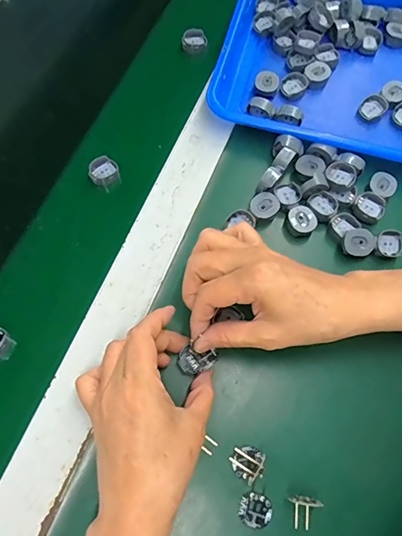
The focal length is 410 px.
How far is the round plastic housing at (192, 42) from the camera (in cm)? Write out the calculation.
Edge pixels: (181, 41), (207, 41)
Actual size ≈ 3.1 cm
Size in the image = 207 - 181 = 26 px
Depth = focal length * actual size / size in the image = 410 * 3.1 / 26 = 48.9 cm
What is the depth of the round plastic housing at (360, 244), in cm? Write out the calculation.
Edge pixels: (341, 243), (375, 243)
Actual size ≈ 3.2 cm
Size in the image = 375 - 341 = 34 px
Depth = focal length * actual size / size in the image = 410 * 3.2 / 34 = 38.6 cm
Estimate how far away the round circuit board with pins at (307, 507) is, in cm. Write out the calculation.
Edge pixels: (289, 501), (321, 502)
Actual size ≈ 2.4 cm
Size in the image = sqrt((321 - 289)^2 + (502 - 501)^2) = 32 px
Depth = focal length * actual size / size in the image = 410 * 2.4 / 32 = 30.8 cm
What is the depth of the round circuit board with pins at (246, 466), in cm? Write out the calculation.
Edge pixels: (248, 446), (249, 486)
Actual size ≈ 3.1 cm
Size in the image = sqrt((249 - 248)^2 + (486 - 446)^2) = 40 px
Depth = focal length * actual size / size in the image = 410 * 3.1 / 40 = 31.8 cm
